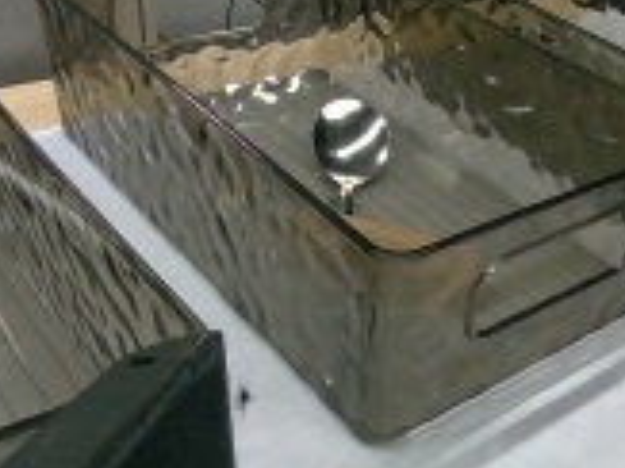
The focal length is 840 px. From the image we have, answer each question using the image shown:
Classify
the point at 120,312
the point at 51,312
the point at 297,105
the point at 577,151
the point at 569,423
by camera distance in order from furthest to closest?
the point at 297,105 → the point at 577,151 → the point at 51,312 → the point at 569,423 → the point at 120,312

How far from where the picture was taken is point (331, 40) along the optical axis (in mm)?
487

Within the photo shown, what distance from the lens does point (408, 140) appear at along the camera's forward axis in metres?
0.44

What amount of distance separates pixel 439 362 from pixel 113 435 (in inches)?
7.49

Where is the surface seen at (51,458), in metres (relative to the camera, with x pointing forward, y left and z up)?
(0.074, 0.021, -0.019)

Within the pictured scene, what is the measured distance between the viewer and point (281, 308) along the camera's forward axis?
11.24 inches

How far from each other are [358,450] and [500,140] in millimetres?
184

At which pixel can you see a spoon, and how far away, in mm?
[350, 140], 394 mm

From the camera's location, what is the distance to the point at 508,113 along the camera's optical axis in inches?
14.98

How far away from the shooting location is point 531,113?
0.37 meters

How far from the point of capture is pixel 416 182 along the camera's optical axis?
1.322 ft

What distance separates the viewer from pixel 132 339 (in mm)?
243

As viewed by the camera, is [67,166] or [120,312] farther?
[67,166]

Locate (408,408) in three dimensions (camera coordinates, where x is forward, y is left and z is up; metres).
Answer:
(0.261, -0.031, -0.056)

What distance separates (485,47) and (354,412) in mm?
194

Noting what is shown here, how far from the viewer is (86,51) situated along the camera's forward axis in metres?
0.37

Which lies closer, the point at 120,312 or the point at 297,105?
the point at 120,312

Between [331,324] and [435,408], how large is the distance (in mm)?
47
